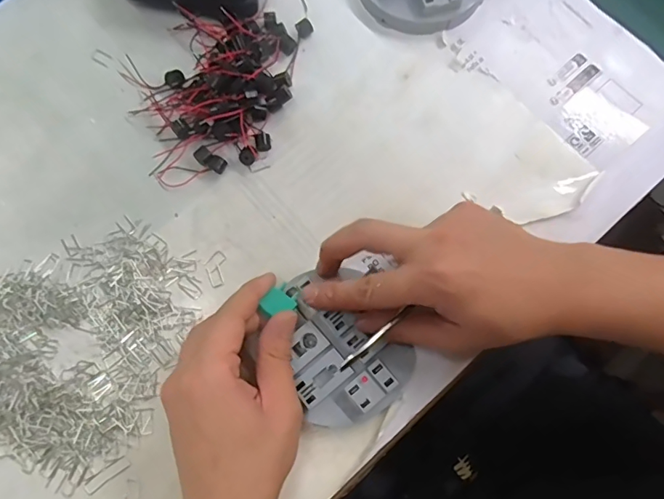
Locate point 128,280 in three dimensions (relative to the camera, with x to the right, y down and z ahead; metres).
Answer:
(-0.142, 0.023, 0.339)

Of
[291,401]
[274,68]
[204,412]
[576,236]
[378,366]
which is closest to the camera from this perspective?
[204,412]

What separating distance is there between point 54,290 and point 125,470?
13.2 centimetres

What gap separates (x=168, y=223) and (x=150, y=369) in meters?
0.104

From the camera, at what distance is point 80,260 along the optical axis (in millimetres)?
344

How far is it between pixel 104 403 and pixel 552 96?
0.393 meters

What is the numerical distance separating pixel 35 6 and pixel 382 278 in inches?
13.72

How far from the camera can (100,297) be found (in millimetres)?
336

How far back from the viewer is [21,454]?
31.1cm

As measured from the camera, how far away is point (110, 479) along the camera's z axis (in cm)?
30.7

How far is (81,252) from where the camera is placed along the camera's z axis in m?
0.346

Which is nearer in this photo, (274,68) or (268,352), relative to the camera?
(268,352)

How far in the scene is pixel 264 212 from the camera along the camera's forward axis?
0.354 m

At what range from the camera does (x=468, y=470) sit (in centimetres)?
40.7

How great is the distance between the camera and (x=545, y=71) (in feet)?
1.242

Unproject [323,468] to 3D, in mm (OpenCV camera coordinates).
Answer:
(-5, 147, 311)

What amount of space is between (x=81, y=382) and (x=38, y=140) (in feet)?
0.601

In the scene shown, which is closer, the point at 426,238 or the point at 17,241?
the point at 426,238

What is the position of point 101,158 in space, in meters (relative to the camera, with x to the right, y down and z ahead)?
(-0.171, -0.066, 0.366)

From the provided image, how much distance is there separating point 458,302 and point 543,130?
0.181 meters

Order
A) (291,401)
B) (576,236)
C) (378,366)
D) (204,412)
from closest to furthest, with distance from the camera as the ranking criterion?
(204,412)
(291,401)
(378,366)
(576,236)

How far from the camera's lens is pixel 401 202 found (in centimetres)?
35.0
